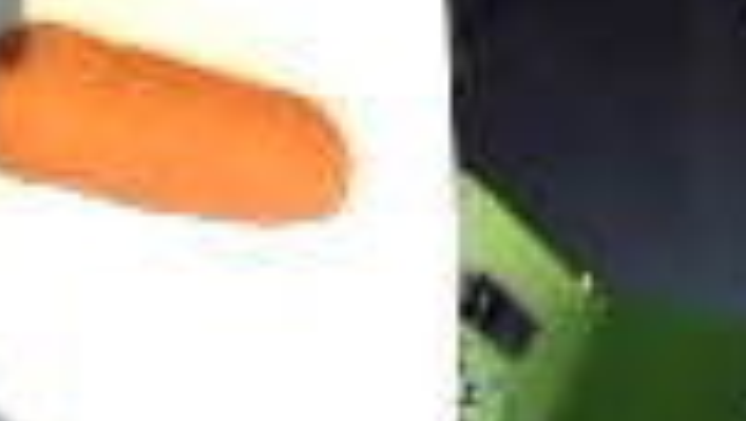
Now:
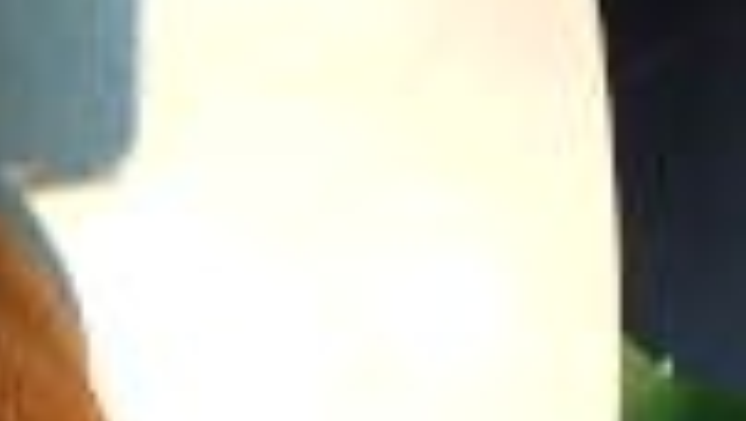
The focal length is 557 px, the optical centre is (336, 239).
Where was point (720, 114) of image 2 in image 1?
[685, 97]
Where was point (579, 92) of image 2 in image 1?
[417, 127]
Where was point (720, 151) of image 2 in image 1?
[683, 130]
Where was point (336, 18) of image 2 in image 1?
[342, 115]
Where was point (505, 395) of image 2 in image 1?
[387, 212]
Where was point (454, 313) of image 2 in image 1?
[371, 188]
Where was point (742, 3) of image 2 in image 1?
out of view
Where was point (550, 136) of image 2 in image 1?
[404, 141]
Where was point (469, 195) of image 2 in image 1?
[376, 158]
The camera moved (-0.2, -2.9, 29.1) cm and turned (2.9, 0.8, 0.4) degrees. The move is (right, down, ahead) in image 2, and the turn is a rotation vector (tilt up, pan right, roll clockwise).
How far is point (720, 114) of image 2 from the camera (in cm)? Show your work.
Same point in image 1: (685, 97)
Lens distortion: too large to triangulate
Depth by eye ≈ 166.6 cm
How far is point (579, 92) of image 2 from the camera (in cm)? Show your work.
Same point in image 1: (417, 127)
Lens distortion: too large to triangulate
Depth by eye ≈ 11.8 cm
